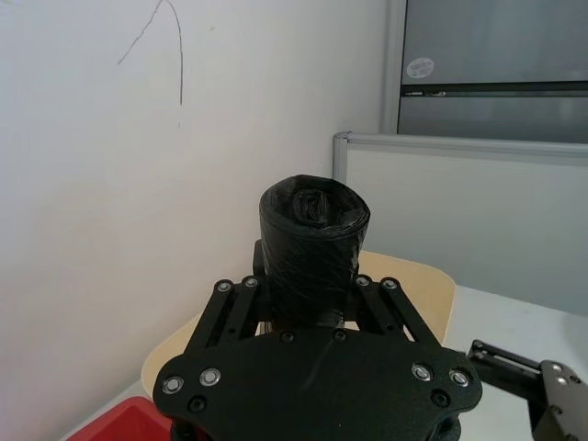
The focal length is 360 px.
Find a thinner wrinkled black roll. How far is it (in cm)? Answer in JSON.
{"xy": [309, 254], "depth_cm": 13.7}
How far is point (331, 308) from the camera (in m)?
0.151
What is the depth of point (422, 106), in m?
1.037
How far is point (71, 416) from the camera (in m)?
0.370
